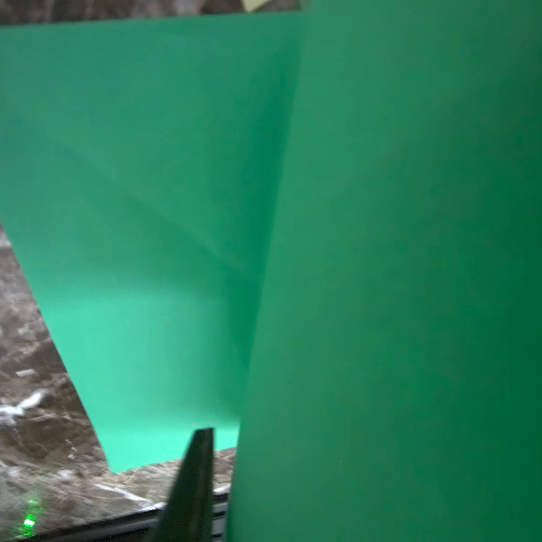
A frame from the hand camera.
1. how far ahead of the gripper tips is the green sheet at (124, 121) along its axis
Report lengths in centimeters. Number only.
4.0
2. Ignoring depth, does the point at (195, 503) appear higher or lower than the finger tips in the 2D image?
lower
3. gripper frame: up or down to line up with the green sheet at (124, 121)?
up
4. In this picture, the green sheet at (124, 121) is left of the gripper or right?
left
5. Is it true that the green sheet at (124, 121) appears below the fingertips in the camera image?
no
